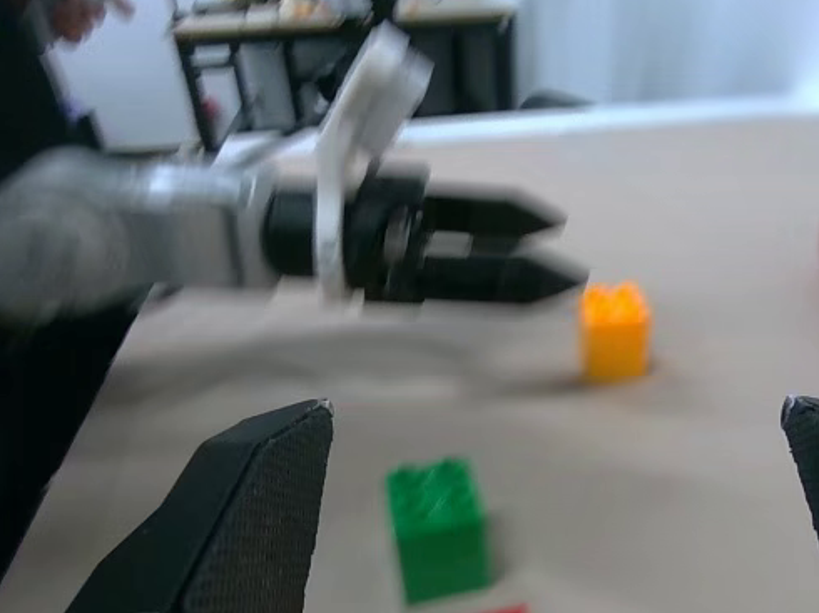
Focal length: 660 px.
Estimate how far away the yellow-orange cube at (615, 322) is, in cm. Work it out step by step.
True size ≈ 4.6 cm
Edges: (613, 287), (620, 377)
Size in the image = √((620 - 613)² + (377 - 287)²) = 90 px
Distance = focal length · true size / size in the image = 660 · 4.6 / 90 = 33.7 cm
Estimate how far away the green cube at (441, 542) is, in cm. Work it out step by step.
True size ≈ 4.5 cm
Edges: (428, 467), (451, 593)
Size in the image = √((451 - 428)² + (593 - 467)²) = 128 px
Distance = focal length · true size / size in the image = 660 · 4.5 / 128 = 23.2 cm
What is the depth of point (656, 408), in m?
0.320
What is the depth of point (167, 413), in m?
0.332
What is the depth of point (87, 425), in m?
0.324
